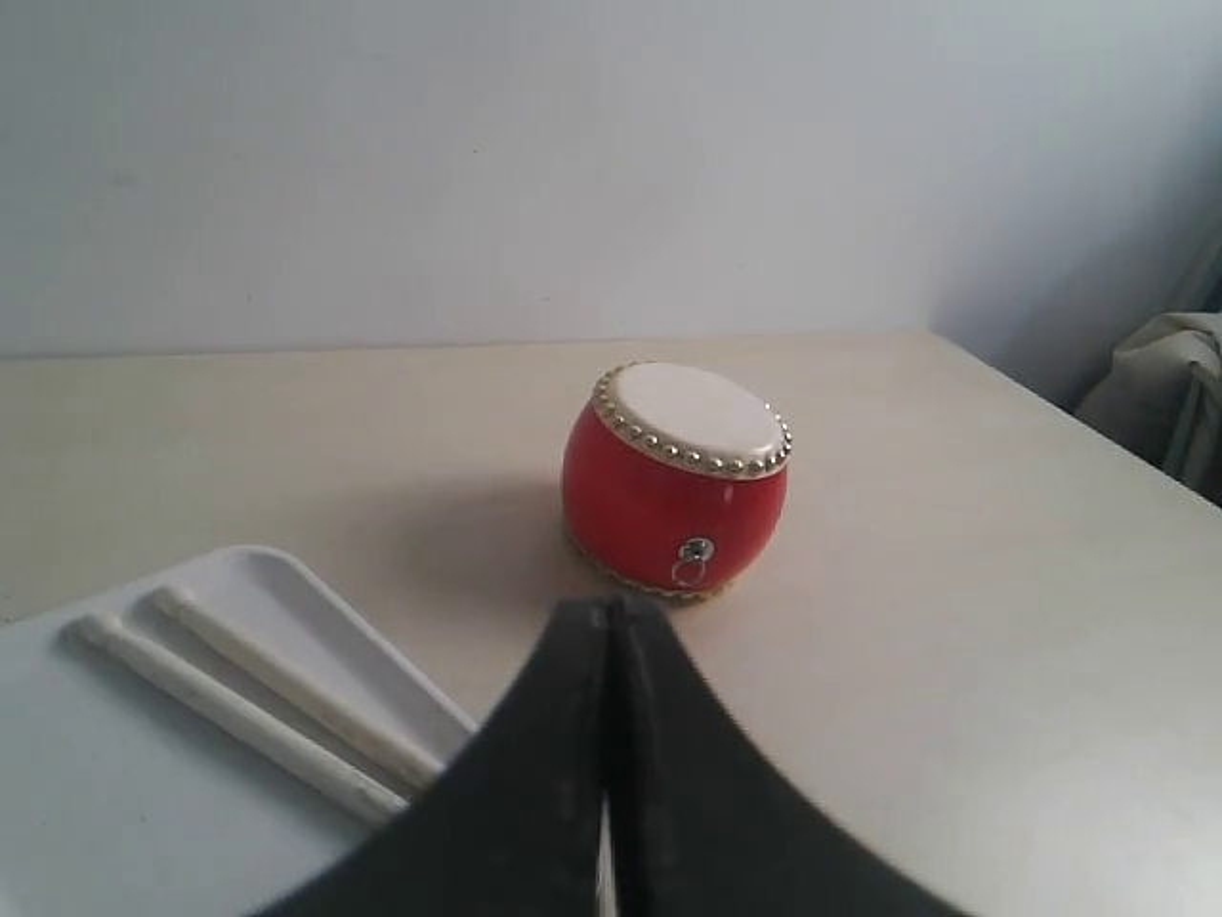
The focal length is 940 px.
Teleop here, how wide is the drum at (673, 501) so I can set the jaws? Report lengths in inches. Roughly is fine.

Approx. 5 inches.

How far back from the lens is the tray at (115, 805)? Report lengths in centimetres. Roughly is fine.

Approx. 37 centimetres.

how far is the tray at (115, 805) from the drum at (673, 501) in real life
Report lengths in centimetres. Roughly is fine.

Approx. 29 centimetres.

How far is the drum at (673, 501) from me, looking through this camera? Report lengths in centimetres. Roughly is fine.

Approx. 51 centimetres.

